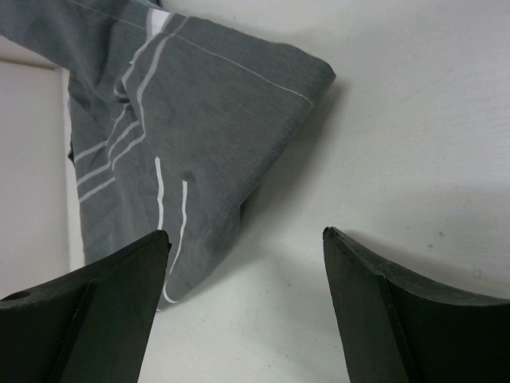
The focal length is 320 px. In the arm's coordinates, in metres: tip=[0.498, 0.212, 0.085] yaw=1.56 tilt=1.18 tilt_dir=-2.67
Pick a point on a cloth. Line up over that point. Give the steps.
Cloth: pixel (183, 93)
Going straight down, the gripper lands at: (307, 231)
Gap right in the picture ≈ -0.089 m
Gap up in the picture ≈ 0.101 m
Picture right, in the arm's axes = (cos(yaw), sin(yaw)) = (cos(1.56), sin(1.56)) = (0.011, 1.000)
Picture up, in the arm's axes = (-sin(yaw), cos(yaw)) = (-1.000, 0.011)
Move = gap right × picture right + gap up × picture up = -0.089 × (0.011, 1.000) + 0.101 × (-1.000, 0.011) = (-0.102, -0.088) m
Goal = tip + move = (0.498, 0.212) + (-0.102, -0.088) = (0.396, 0.124) m
Length of the move = √((-0.102)² + (-0.088)²) = 0.135 m
Already lined up (within 0.02 m)? 0.135 ≥ 0.02, so no
